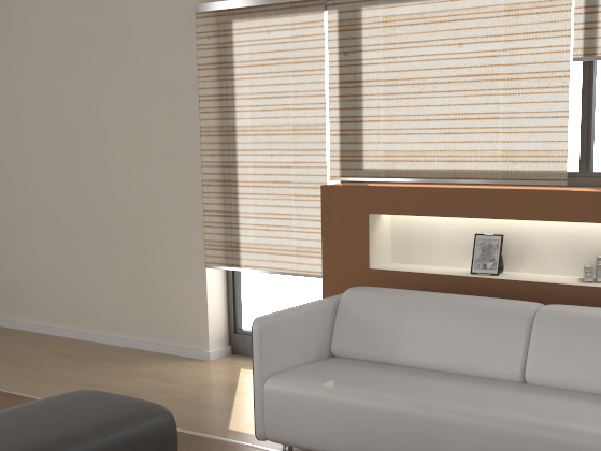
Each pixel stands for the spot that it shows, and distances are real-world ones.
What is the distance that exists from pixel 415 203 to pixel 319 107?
0.87 meters

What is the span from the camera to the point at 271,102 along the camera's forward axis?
585 cm

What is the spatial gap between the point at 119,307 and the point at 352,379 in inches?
114

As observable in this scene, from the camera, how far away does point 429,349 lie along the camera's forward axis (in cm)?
456

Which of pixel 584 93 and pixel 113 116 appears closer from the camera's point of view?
pixel 584 93

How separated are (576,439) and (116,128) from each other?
4.14 metres

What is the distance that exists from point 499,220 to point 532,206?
40 cm

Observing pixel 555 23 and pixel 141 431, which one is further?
pixel 555 23

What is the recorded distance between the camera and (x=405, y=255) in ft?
18.4

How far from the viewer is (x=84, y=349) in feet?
22.2

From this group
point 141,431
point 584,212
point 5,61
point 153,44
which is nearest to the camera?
point 141,431

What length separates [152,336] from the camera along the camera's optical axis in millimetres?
6682

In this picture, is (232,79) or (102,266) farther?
(102,266)

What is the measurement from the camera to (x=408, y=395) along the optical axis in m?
4.08

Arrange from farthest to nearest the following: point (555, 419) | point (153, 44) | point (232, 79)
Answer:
point (153, 44) → point (232, 79) → point (555, 419)

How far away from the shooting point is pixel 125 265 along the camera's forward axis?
676 cm

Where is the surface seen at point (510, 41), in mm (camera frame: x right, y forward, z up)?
(1067, 4938, 934)

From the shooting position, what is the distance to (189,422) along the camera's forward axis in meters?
5.01

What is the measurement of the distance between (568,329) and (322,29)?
92.6 inches

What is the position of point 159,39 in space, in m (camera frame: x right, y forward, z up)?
(-0.92, 6.35, 1.22)

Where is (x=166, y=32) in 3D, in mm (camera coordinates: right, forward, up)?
(-875, 6318, 1251)

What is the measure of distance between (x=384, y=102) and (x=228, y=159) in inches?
46.8

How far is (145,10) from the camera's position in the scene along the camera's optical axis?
6.40 m
